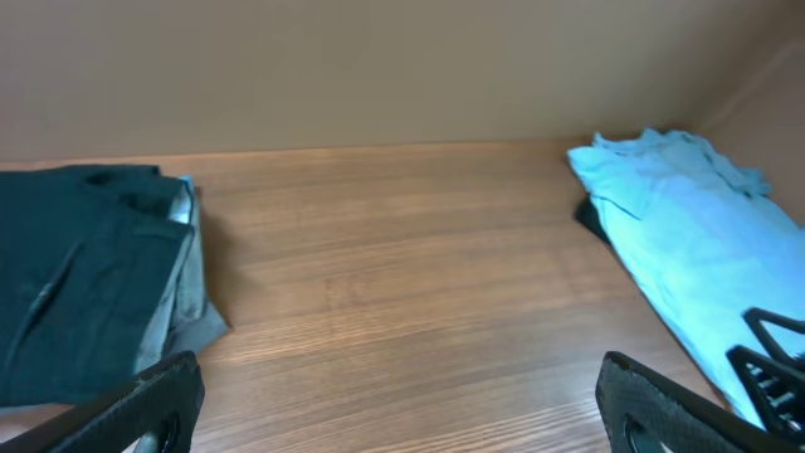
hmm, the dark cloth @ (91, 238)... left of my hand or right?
Left.
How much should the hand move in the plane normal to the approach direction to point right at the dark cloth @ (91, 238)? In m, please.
0.310m left, 0.114m down.
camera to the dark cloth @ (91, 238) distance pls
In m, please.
0.401m.
